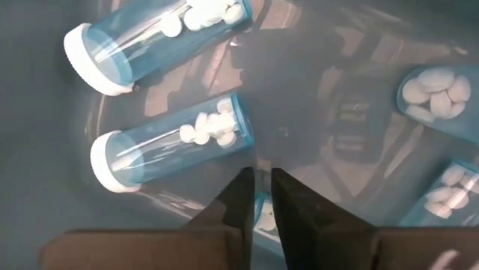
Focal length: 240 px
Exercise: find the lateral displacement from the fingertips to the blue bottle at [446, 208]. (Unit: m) Seen from the wrist camera, the blue bottle at [446, 208] is offset from the fingertips by 0.08 m to the right.
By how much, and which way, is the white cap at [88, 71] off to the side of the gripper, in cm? Centering the tool tip on the white cap at [88, 71] calls for a sideways translation of 6 cm to the left.
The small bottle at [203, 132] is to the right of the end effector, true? No.
